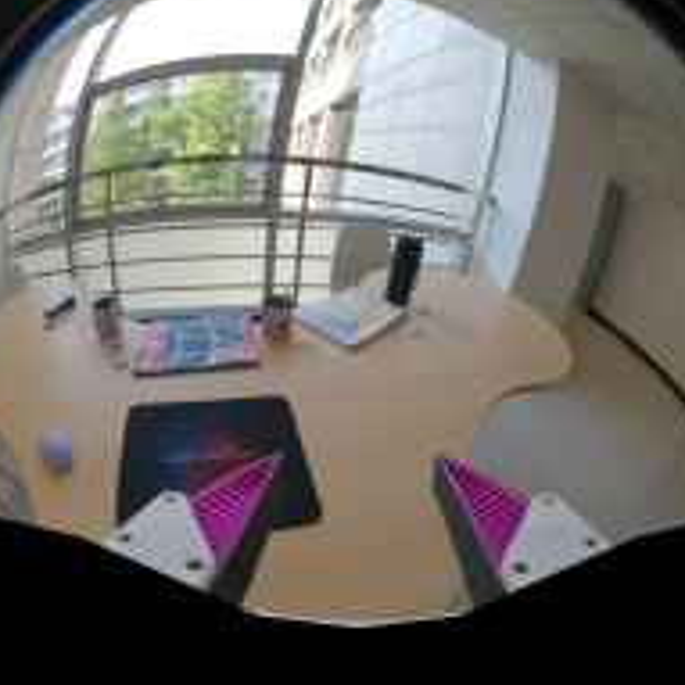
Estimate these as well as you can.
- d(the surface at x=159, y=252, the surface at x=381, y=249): 140 centimetres
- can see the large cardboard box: False
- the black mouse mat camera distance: 44 centimetres
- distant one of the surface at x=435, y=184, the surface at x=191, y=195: The surface at x=435, y=184
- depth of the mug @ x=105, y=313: 57 centimetres
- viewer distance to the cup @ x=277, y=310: 67 centimetres
